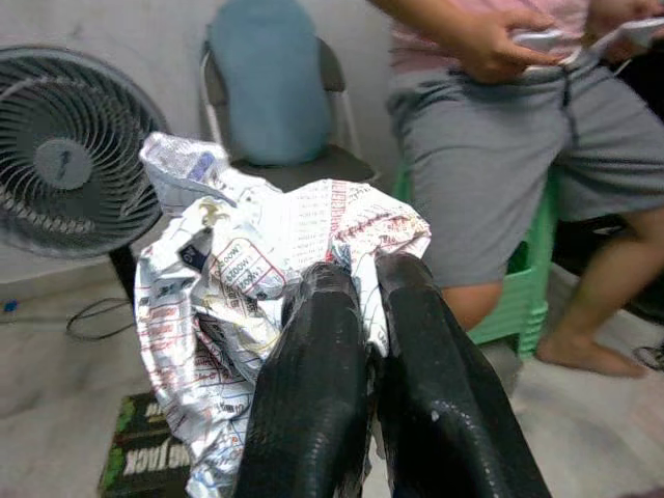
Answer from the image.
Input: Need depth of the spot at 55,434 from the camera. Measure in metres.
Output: Approximately 0.949 metres.
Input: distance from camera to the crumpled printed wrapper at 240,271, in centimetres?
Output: Approximately 9.6 centimetres.
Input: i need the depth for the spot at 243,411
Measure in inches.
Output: Approximately 3.7 inches.
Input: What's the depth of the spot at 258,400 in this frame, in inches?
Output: Approximately 2.4 inches.
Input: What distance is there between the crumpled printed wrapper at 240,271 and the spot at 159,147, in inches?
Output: Approximately 1.9 inches.
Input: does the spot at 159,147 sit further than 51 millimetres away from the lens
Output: Yes.
